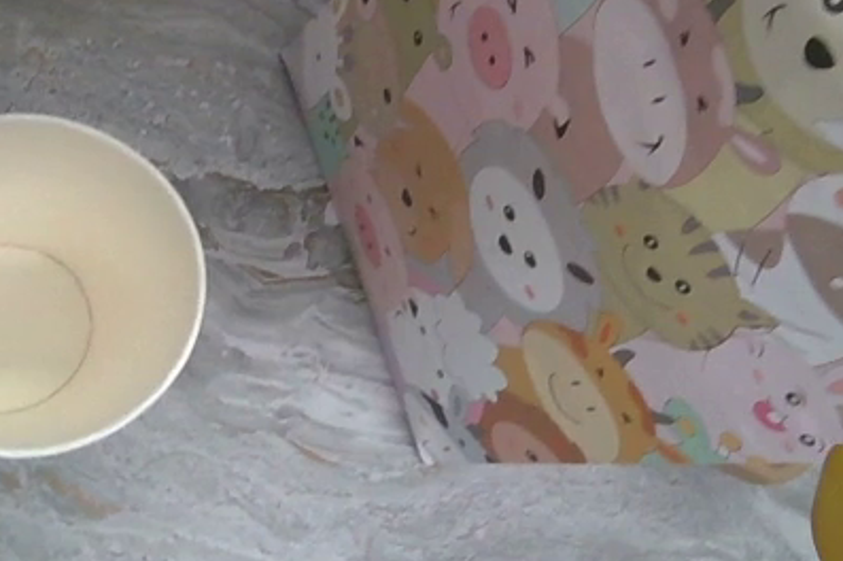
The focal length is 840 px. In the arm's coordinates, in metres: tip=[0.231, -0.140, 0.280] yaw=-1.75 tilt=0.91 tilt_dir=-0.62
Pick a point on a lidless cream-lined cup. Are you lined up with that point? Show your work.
Lidless cream-lined cup: pixel (22, 283)
Where the gripper would land, going straight down: (59, 486)
Error right in the image: about -0.024 m
Error up in the image: about 0.071 m
Image right, in the arm's axes = (cos(yaw), sin(yaw)) = (cos(-1.75), sin(-1.75)) = (-0.178, -0.984)
Image up, in the arm's axes = (-sin(yaw), cos(yaw)) = (0.984, -0.178)
Move = error right * image right + error up * image up = -0.024 * (-0.178, -0.984) + 0.071 * (0.984, -0.178) = (0.074, 0.011) m
New position = tip + move = (0.231, -0.140) + (0.074, 0.011) = (0.305, -0.129) m
Length of the move = sqrt(0.074^2 + 0.011^2) = 0.075 m
Lined up (within 0.02 m)? 0.075 >= 0.02, so no
